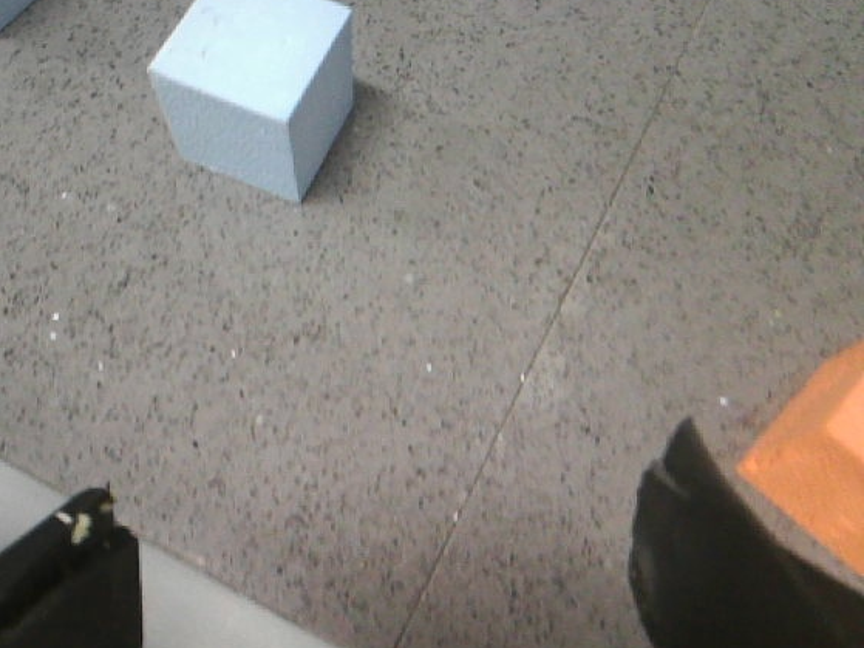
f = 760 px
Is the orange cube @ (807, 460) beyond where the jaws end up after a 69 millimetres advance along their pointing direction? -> Yes.
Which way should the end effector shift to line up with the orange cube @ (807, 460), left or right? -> Right.
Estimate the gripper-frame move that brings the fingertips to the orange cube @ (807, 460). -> Right 142 millimetres, then down 58 millimetres, then forward 125 millimetres.
